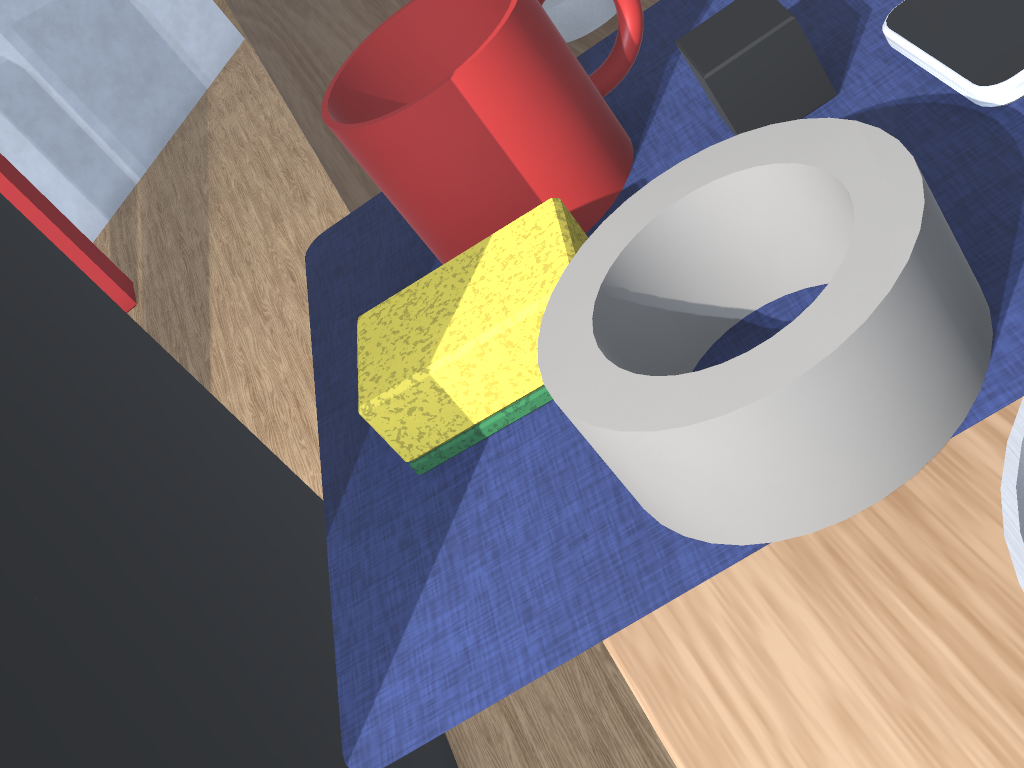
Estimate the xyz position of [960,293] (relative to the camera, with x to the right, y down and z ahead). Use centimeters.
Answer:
(11.1, -2.2, 33.3)

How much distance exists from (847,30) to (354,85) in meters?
0.18

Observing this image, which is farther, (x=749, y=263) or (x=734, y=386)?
(x=749, y=263)

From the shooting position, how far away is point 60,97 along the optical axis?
3.24m

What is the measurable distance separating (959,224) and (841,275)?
0.08 metres

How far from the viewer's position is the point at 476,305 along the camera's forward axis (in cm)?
43.3

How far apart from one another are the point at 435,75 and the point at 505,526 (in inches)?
8.37

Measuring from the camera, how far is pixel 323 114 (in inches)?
19.45

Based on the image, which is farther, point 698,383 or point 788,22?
point 788,22

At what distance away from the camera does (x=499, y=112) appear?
461 millimetres

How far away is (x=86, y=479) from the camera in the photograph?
109.9cm

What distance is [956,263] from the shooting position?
1.098ft

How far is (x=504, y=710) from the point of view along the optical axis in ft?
4.83

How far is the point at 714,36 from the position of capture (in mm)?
462

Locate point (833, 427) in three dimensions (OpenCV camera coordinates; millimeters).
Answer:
(76, 10, 317)

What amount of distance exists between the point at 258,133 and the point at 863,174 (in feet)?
9.57

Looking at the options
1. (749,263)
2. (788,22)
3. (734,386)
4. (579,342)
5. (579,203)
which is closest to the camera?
(734,386)
